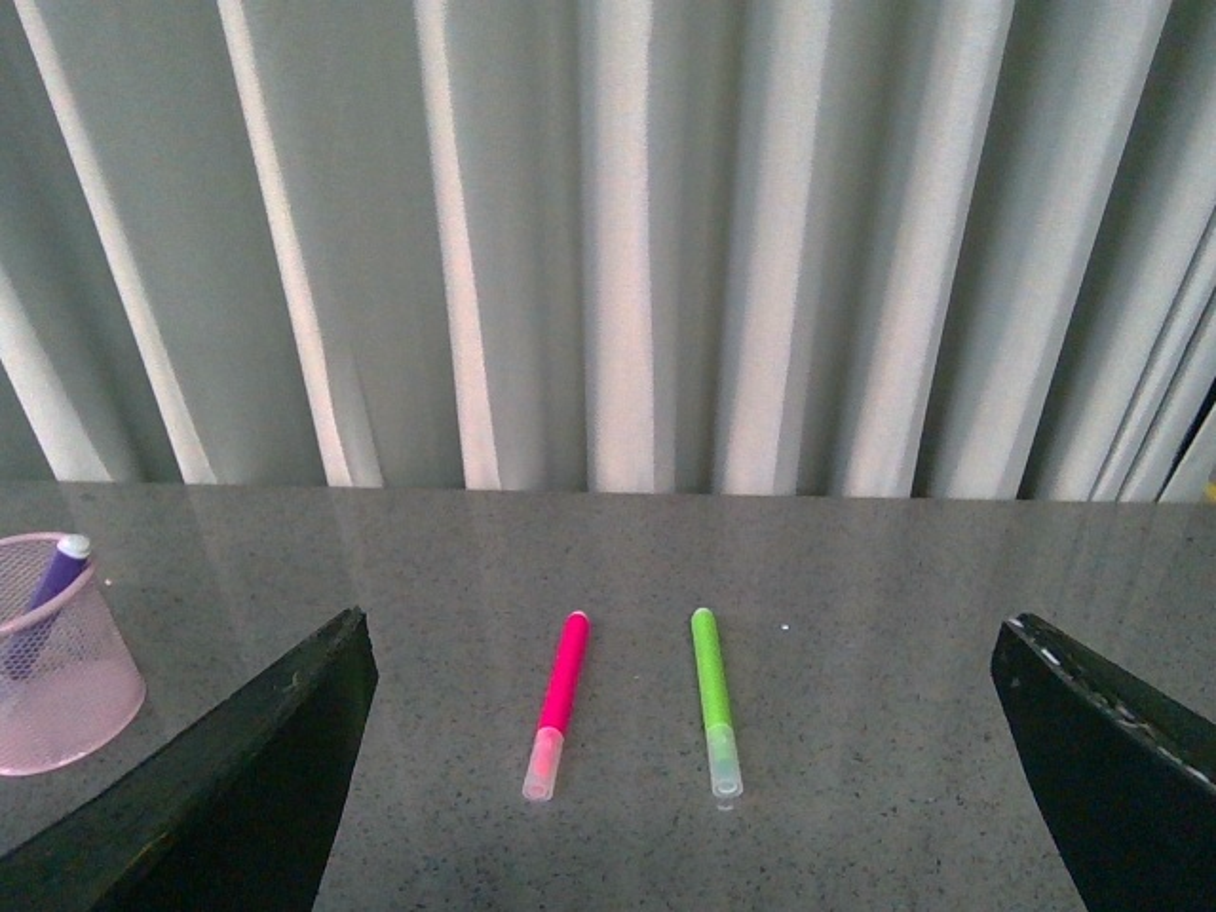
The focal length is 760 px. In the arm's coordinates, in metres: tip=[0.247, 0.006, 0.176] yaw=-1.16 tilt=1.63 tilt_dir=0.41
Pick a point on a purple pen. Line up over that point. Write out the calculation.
Purple pen: at (69, 559)
Where the gripper would land: below the picture
Gap right in the picture ≈ -0.299 m
Gap up in the picture ≈ 0.250 m
Picture right, in the arm's axes = (cos(yaw), sin(yaw)) = (cos(-1.16), sin(-1.16)) = (0.399, -0.917)
Picture up, in the arm's axes = (-sin(yaw), cos(yaw)) = (0.917, 0.399)
Move = gap right × picture right + gap up × picture up = -0.299 × (0.399, -0.917) + 0.250 × (0.917, 0.399) = (0.110, 0.374) m
New position = tip + move = (0.247, 0.006) + (0.110, 0.374) = (0.357, 0.380) m
Length of the move = √(0.110² + 0.374²) = 0.390 m
Lined up before moving (within 0.02 m)? 0.390 ≥ 0.02, so no
